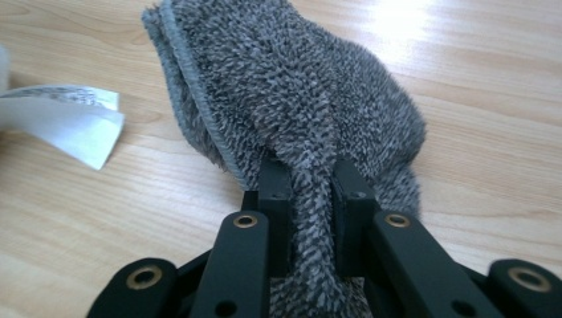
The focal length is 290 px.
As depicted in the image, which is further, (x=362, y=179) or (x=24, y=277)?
(x=24, y=277)

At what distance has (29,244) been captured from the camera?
14.4cm

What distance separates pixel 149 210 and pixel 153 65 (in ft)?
0.336

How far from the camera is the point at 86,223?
0.148 metres

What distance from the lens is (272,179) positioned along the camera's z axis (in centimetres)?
8.4

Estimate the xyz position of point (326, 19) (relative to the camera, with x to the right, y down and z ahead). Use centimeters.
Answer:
(3.3, -10.0, 20.7)

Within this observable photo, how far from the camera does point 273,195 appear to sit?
7.7 cm

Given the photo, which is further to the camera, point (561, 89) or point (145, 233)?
point (561, 89)

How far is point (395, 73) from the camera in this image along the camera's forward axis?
0.596ft

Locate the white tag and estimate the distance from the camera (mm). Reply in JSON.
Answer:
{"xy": [65, 119], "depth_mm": 170}

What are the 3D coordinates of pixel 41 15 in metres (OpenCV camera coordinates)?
(-0.187, -0.113, 0.225)

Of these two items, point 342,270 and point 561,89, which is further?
point 561,89

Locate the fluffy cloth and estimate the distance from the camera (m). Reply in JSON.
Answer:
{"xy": [292, 100], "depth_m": 0.092}

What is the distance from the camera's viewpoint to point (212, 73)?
9.2cm

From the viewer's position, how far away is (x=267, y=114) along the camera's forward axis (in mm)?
91

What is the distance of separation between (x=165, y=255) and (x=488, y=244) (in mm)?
153

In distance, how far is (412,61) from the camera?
18.5 cm

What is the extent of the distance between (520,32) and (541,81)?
0.042m

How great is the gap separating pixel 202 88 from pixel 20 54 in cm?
20.4
